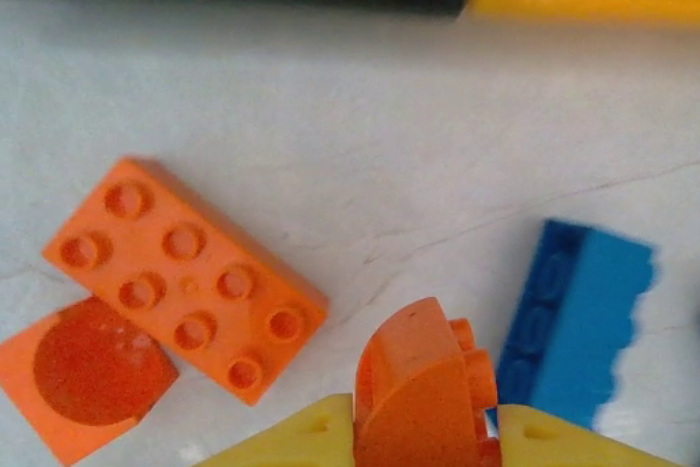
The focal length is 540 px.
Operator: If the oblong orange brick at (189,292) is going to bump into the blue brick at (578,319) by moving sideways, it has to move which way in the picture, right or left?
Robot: Right
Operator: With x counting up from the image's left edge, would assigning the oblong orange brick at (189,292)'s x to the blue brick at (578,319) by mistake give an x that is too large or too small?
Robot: Too small
